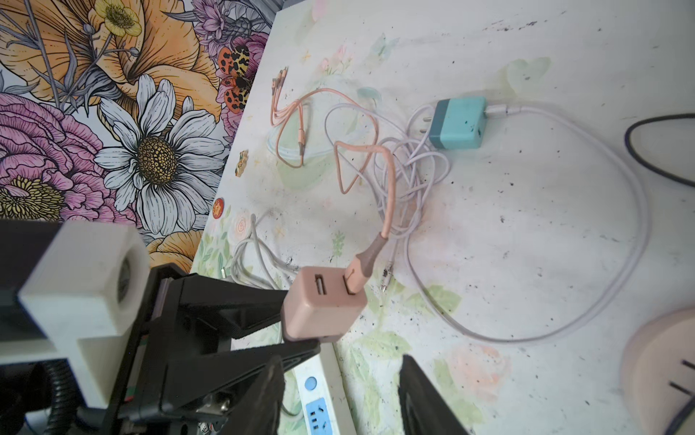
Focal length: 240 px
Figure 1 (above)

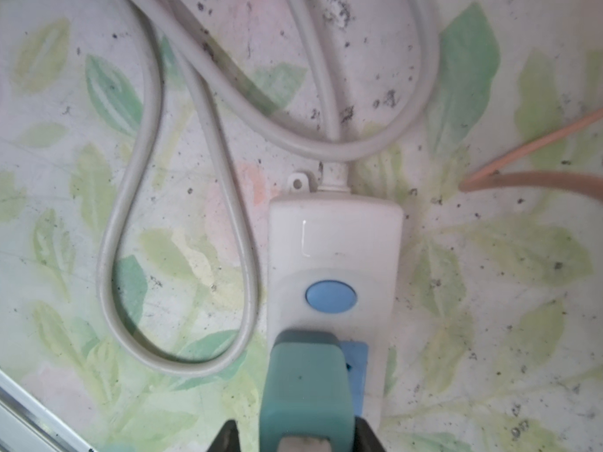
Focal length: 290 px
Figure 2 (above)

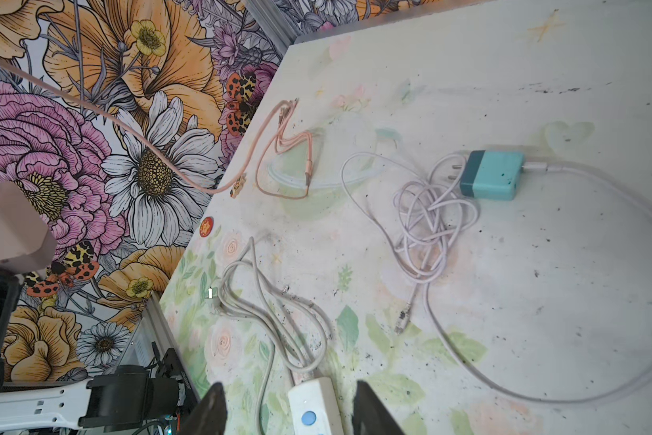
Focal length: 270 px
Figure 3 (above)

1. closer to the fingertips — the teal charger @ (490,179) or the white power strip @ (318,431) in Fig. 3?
white power strip
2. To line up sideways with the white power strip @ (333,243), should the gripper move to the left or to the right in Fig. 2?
right
